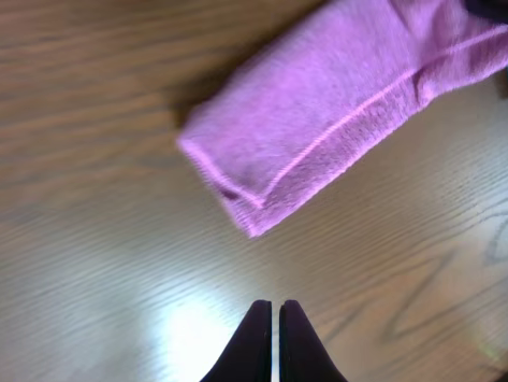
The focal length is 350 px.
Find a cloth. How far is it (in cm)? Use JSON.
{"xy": [345, 108], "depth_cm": 25.5}
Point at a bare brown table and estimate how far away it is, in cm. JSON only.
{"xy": [55, 215], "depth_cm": 21.1}
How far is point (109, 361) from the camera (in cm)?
23.7
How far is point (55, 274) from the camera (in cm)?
21.6
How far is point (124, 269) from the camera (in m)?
0.231
